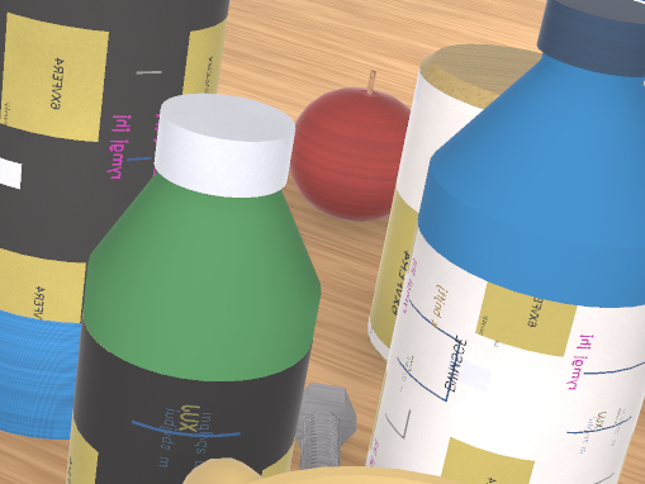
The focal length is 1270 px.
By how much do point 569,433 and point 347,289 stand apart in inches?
7.83

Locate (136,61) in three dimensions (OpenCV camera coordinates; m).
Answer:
(-0.049, -0.048, 0.338)

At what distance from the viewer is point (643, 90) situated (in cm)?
30.8

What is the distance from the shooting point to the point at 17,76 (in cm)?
33.8

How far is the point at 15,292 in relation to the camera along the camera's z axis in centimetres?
36.3

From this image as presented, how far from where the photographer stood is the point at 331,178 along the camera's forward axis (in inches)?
21.25

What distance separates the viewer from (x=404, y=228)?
1.419 ft

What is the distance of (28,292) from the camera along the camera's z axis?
14.25 inches

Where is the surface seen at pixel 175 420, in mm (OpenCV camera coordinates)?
(-32, 39, 283)

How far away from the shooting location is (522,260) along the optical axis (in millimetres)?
298

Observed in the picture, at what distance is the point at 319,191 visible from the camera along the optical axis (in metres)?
0.546

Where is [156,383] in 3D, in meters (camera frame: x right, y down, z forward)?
(-0.036, 0.031, 0.280)

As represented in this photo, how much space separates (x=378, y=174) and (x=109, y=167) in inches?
8.11

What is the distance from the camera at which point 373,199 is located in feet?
1.784
